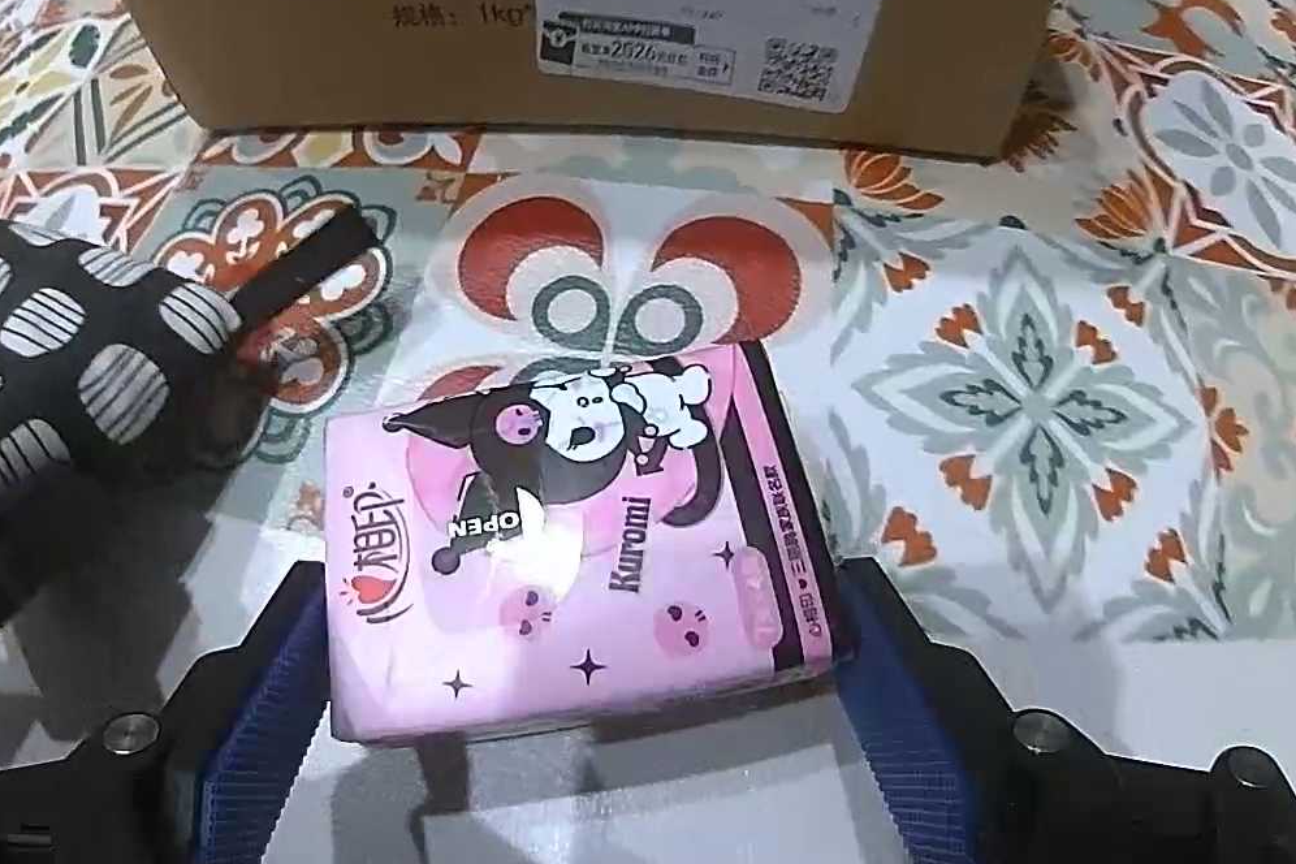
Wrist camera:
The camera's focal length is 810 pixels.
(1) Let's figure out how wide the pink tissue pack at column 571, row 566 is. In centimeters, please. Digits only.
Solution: 6.6
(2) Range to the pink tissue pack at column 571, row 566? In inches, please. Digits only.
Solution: 4.0
